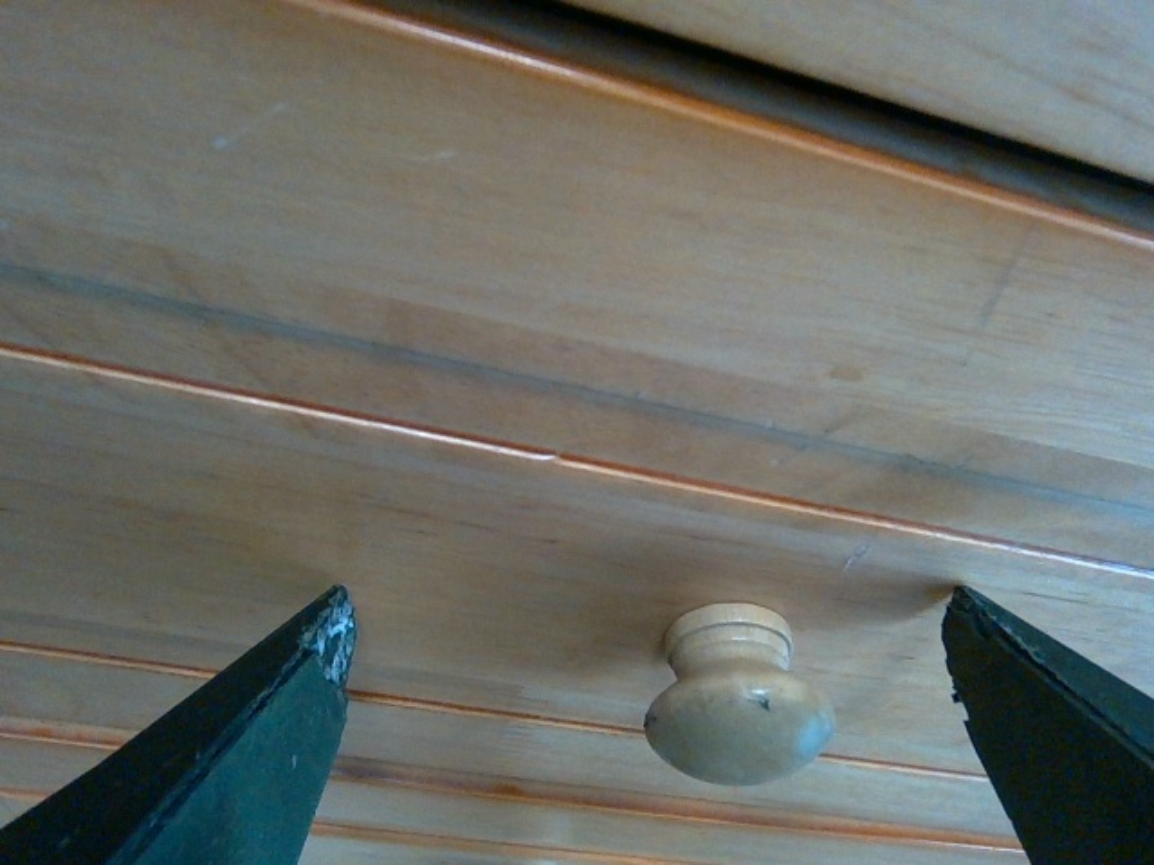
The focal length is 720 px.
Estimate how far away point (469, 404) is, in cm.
7.7
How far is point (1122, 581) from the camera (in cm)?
9.7
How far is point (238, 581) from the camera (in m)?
0.103
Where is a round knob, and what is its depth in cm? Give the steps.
Pixel: (736, 700)
Endpoints: (682, 614), (769, 780)
Size in pixels = √((769 − 682)² + (780 − 614)²) = 187 px
Physical size ≈ 2.5 cm
Depth = focal length × physical size / size in pixels = 720 × 2.5 / 187 = 9.6 cm
